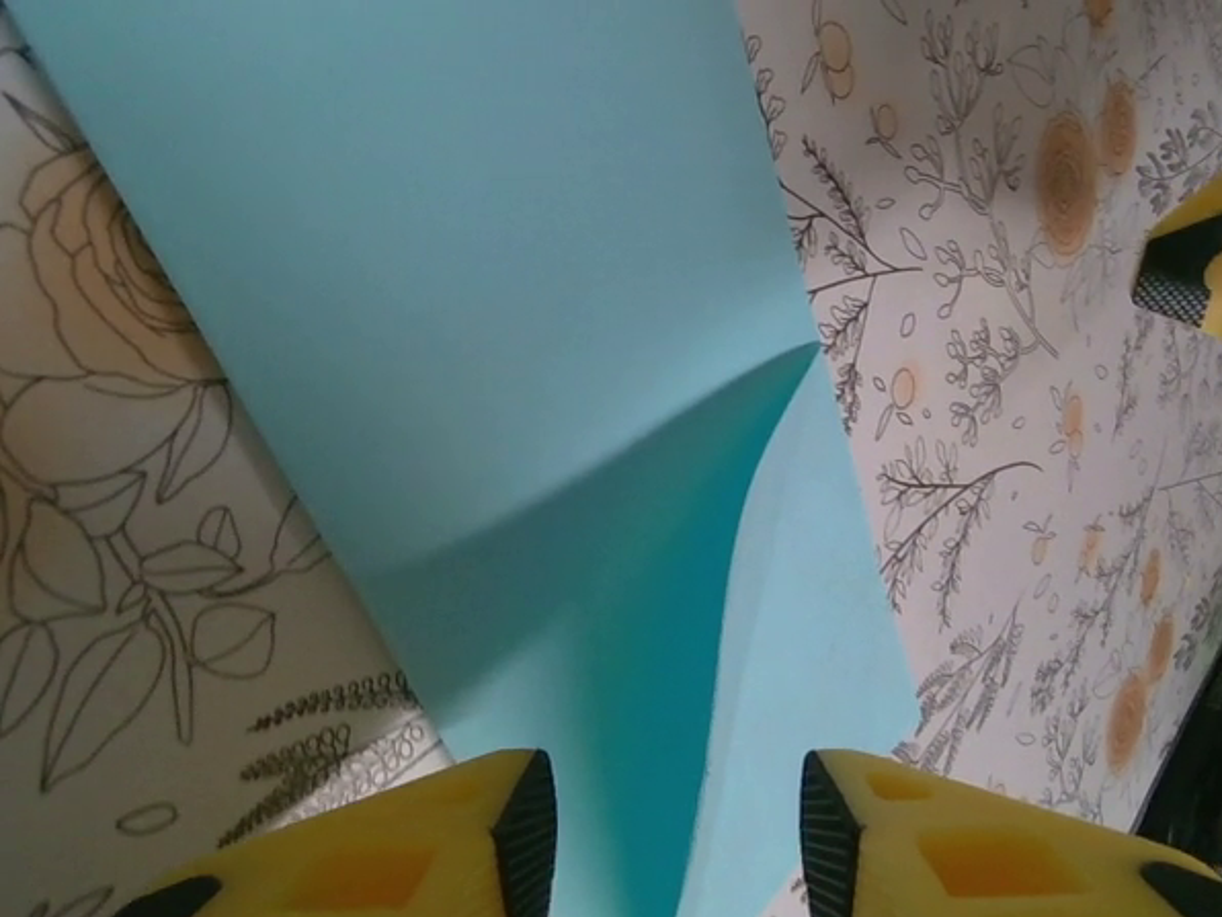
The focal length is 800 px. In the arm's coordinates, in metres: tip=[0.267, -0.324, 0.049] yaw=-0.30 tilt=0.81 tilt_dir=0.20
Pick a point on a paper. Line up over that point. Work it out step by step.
Paper: pixel (513, 308)
Spot straight below the gripper: (526, 712)
Error right in the picture ≈ -0.001 m
Error up in the picture ≈ 0.058 m
Picture right, in the arm's axes = (cos(yaw), sin(yaw)) = (cos(-0.30), sin(-0.30)) = (0.955, -0.296)
Picture up, in the arm's axes = (-sin(yaw), cos(yaw)) = (0.296, 0.955)
Move = error right * picture right + error up * picture up = -0.001 * (0.955, -0.296) + 0.058 * (0.296, 0.955) = (0.016, 0.056) m
Goal = tip + move = (0.267, -0.324) + (0.016, 0.056) = (0.283, -0.268) m
Length of the move = sqrt(0.016^2 + 0.056^2) = 0.058 m
Lined up before moving (within 0.02 m)? 0.058 >= 0.02, so no
